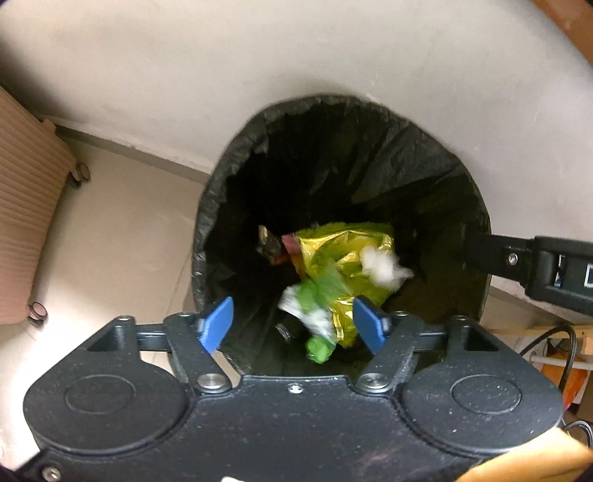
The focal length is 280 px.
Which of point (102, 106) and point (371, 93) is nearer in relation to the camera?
point (371, 93)

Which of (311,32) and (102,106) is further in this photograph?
(102,106)

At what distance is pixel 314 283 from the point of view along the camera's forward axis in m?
0.293

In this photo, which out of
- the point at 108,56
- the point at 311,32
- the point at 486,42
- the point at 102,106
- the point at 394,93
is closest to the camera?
the point at 486,42

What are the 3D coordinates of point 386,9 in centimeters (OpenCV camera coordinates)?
(5.9, -14.5, 12.7)

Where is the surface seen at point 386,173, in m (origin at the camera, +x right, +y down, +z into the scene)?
(0.095, -0.062, 0.272)

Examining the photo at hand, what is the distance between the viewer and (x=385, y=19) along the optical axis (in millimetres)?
136

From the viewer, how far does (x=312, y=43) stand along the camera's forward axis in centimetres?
18.0

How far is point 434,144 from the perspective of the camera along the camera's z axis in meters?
0.230

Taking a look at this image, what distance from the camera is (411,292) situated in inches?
13.14

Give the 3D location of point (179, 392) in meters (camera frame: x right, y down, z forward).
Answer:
(-0.026, 0.036, 0.052)

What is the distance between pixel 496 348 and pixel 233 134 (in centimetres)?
38.2

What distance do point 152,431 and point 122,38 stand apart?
349 millimetres

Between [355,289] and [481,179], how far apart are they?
19.9 cm

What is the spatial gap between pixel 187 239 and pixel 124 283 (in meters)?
0.189

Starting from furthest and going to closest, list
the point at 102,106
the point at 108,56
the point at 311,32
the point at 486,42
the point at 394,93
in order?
the point at 102,106, the point at 108,56, the point at 394,93, the point at 311,32, the point at 486,42

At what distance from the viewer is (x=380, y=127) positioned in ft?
0.769

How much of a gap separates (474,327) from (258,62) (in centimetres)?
25.7

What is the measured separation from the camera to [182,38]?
20.1 centimetres

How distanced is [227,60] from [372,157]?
174mm

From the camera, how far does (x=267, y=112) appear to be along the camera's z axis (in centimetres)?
20.3

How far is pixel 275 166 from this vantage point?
252 mm

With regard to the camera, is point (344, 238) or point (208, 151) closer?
point (344, 238)
